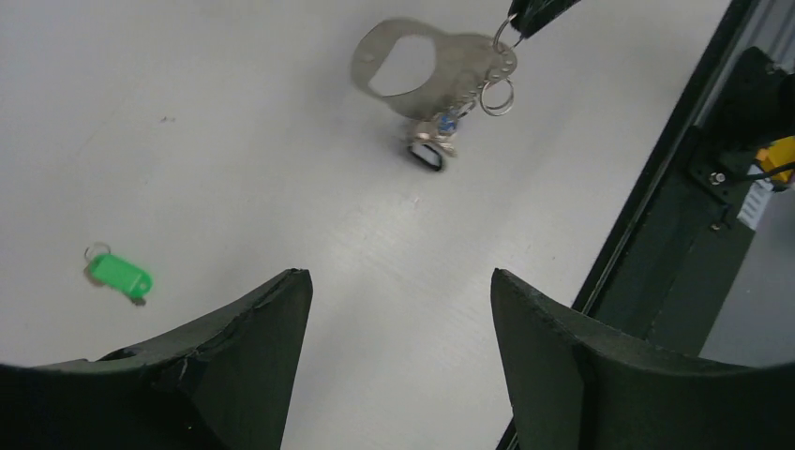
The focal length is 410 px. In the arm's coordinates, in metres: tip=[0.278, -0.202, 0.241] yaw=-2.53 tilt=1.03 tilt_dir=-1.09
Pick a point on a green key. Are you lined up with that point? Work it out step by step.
Green key: at (112, 271)
Spot straight below the gripper: (349, 282)
Gap right in the image ≈ -0.191 m
Gap up in the image ≈ 0.008 m
Image right, in the arm's axes = (cos(yaw), sin(yaw)) = (cos(-2.53), sin(-2.53)) = (-0.819, -0.574)
Image up, in the arm's axes = (-sin(yaw), cos(yaw)) = (0.574, -0.819)
Move = gap right × image right + gap up × image up = -0.191 × (-0.819, -0.574) + 0.008 × (0.574, -0.819) = (0.161, 0.103) m
New position = tip + move = (0.278, -0.202) + (0.161, 0.103) = (0.439, -0.099) m
Distance to move = √(0.161² + 0.103²) = 0.191 m
Lined up (within 0.02 m)? 0.191 ≥ 0.02, so no
